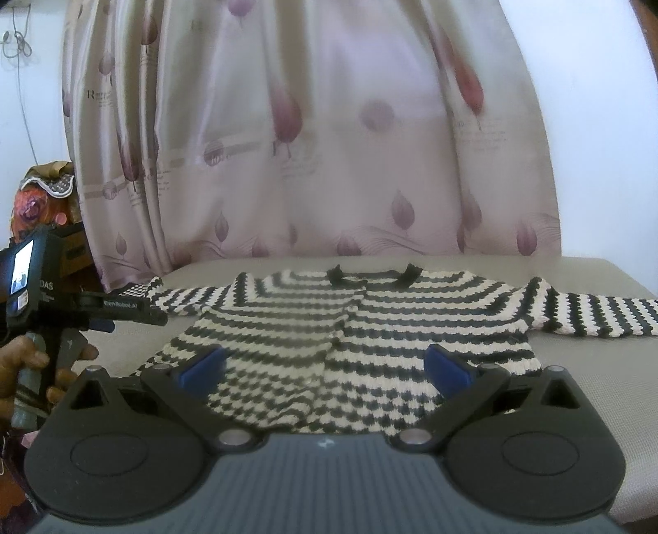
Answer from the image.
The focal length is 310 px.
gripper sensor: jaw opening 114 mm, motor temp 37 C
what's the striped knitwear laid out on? A flat beige-grey surface
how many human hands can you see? One hand
Which one is deeper in the image, the point at (x=510, y=105) or the point at (x=158, y=94)? The point at (x=158, y=94)
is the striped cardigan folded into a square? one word No
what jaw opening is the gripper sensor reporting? The jaw opening is reported as 114 mm.
Compared with the black-and-white striped knit cardigan at (x=354, y=345), is the pale pink curtain at (x=313, y=136) closer to the camera? Return a boolean. False
